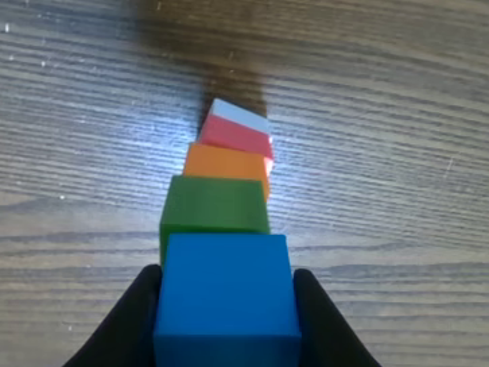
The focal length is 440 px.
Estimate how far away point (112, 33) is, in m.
0.187
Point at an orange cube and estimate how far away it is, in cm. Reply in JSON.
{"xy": [213, 161], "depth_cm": 14.3}
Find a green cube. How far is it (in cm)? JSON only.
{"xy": [216, 205], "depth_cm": 11.2}
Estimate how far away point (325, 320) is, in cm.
7.4
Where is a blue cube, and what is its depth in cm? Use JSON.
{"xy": [228, 333], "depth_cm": 7.6}
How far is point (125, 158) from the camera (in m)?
0.209
